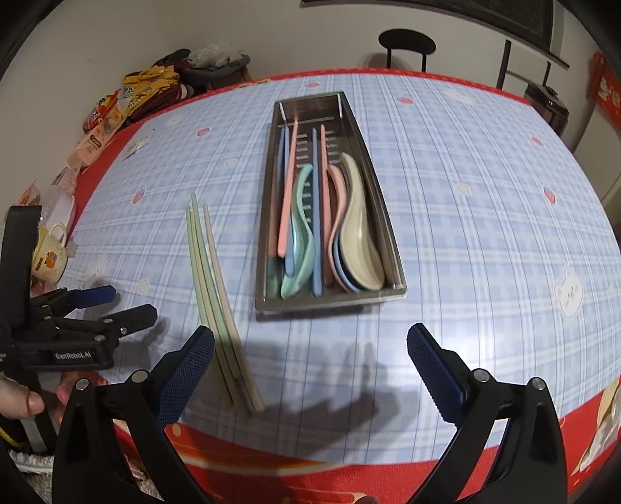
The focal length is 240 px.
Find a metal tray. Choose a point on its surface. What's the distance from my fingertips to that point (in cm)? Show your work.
Where the fingertips would meet: pixel (311, 323), depth ≈ 12.9 cm
Metal tray: pixel (328, 109), depth ≈ 28.9 cm
Forward = object depth - fingertip depth = 28.9 - 12.9 = 16.0 cm
Right of the fingertips ≈ 2.6 cm
Down from the fingertips ≈ -24.5 cm
Distance = sqrt(forward^2 + right^2 + down^2) = sqrt(16.0^2 + 2.6^2 + (-24.5)^2) = 29.4 cm
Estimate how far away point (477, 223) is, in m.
0.192
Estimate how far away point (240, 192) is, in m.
0.257
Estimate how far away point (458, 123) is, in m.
0.269
